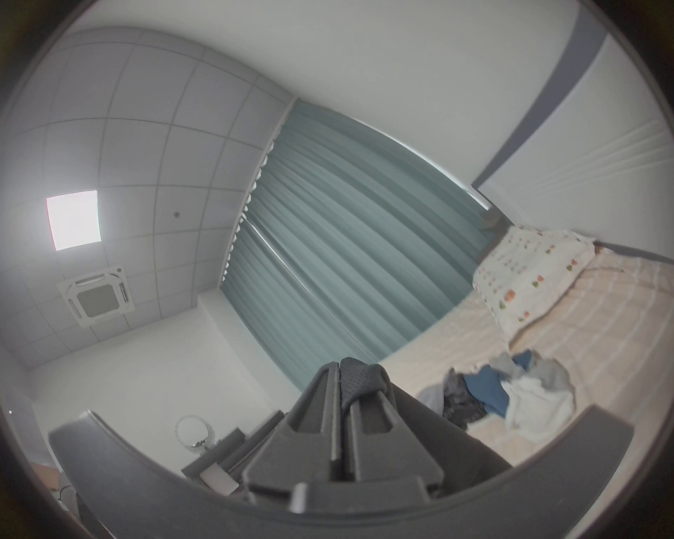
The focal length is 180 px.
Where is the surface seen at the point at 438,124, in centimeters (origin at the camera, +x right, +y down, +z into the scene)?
(45.6, -64.9, 60.8)

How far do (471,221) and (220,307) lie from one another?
3.68 meters

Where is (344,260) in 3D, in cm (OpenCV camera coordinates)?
(7.9, -9.1, 174.5)

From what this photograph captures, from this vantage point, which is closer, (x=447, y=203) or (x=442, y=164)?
(x=442, y=164)

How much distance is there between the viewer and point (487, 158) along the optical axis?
53.6 centimetres

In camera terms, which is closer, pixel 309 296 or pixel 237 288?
pixel 309 296

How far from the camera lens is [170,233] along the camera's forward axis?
65.58 inches

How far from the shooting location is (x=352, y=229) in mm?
1643

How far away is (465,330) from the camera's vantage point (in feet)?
2.43

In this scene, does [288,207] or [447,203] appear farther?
[288,207]

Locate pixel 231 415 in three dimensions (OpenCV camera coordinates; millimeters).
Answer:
(-1571, 2167, 2016)

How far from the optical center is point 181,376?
6.501ft

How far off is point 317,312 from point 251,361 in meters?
1.58

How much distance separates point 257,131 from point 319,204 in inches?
46.17

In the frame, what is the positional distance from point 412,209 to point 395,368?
1.19 metres

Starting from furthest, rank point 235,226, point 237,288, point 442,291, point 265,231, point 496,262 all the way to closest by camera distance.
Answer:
point 237,288, point 235,226, point 265,231, point 442,291, point 496,262

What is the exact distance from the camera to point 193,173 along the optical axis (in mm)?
1457

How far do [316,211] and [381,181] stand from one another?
71.2 centimetres

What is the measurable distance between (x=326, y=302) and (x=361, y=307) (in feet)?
1.32

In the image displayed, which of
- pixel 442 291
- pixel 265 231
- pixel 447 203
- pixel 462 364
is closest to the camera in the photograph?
pixel 462 364

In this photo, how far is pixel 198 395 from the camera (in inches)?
76.58

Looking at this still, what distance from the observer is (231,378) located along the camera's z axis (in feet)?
7.94

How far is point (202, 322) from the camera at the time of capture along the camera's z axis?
9.066 feet
